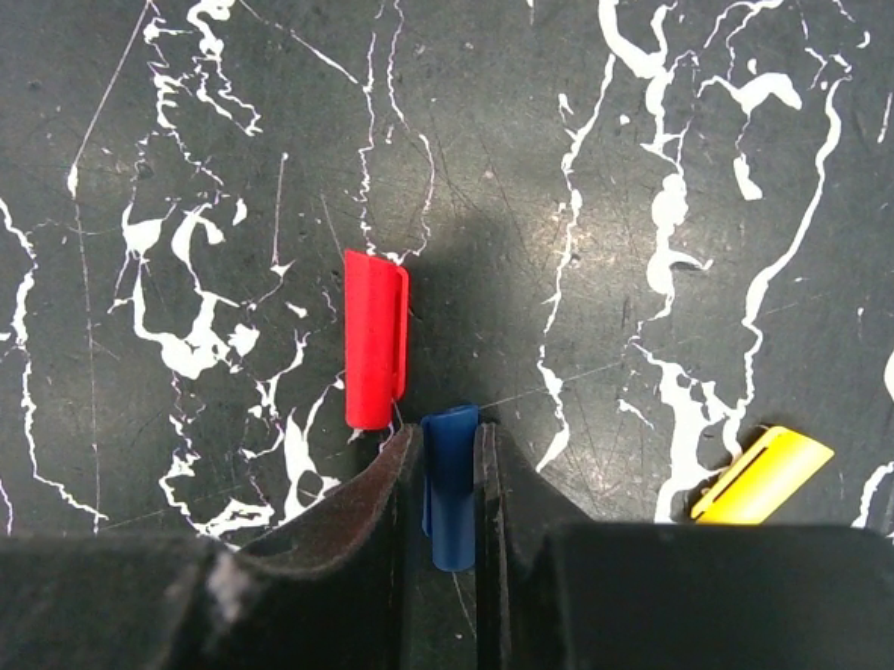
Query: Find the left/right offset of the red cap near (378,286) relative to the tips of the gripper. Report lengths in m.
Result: 0.016 metres to the left, more or less.
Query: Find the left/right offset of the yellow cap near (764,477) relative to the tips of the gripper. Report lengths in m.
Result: 0.078 metres to the right, more or less.
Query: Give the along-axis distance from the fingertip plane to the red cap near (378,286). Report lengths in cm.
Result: It's 1.8 centimetres.
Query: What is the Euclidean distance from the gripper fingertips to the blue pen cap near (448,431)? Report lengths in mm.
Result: I'd put it at 4 millimetres.
